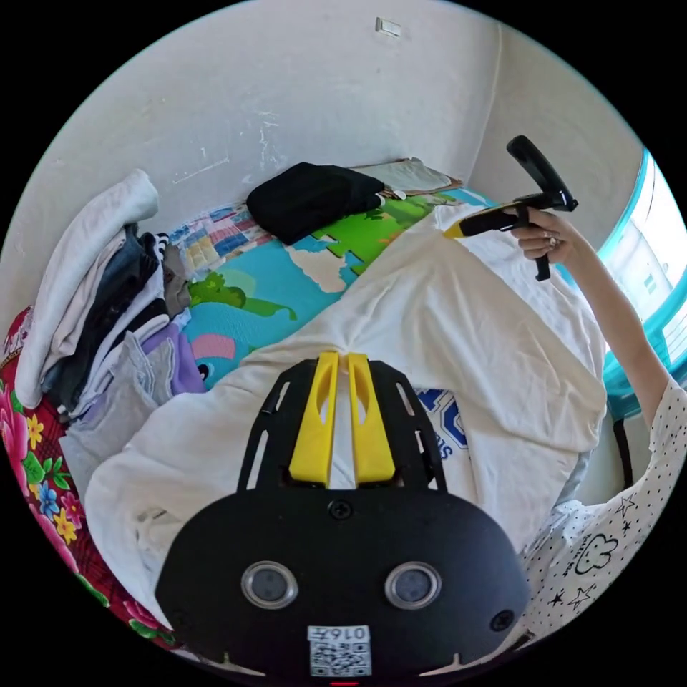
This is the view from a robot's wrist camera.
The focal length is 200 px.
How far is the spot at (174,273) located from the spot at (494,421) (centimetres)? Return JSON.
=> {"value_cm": 58}
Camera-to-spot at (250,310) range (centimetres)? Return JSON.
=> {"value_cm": 30}
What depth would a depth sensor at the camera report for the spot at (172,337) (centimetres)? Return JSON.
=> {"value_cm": 23}
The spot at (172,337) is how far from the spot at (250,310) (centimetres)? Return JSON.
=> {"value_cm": 13}
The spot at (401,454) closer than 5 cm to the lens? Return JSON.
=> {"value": false}
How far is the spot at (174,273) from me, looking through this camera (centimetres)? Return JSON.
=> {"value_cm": 29}
